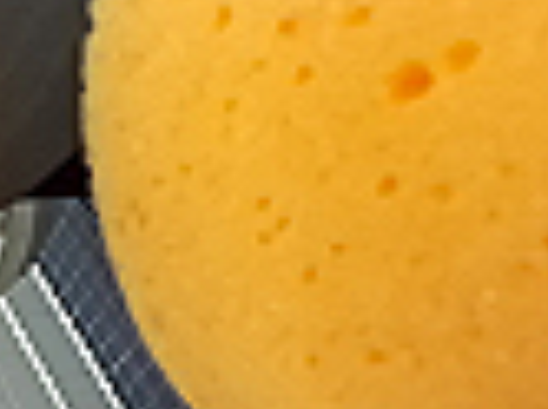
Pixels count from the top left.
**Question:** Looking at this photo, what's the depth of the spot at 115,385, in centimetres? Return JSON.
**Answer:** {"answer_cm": 119.5}

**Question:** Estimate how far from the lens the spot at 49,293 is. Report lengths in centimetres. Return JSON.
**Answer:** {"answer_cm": 128.5}

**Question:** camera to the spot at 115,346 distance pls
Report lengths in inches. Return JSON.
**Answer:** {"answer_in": 46.6}

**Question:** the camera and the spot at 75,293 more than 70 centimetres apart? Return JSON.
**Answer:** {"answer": true}

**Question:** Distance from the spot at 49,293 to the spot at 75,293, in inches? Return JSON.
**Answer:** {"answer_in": 3.4}

